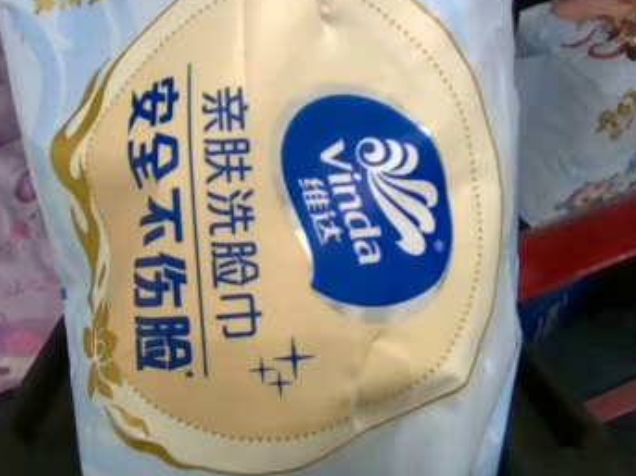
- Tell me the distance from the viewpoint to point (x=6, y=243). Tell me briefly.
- From the lens, point (x=6, y=243) is about 26 cm away.
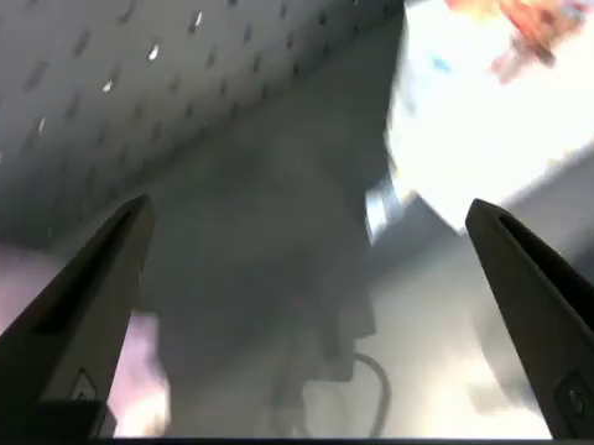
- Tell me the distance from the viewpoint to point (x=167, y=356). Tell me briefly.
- From the lens, point (x=167, y=356) is about 24 cm away.
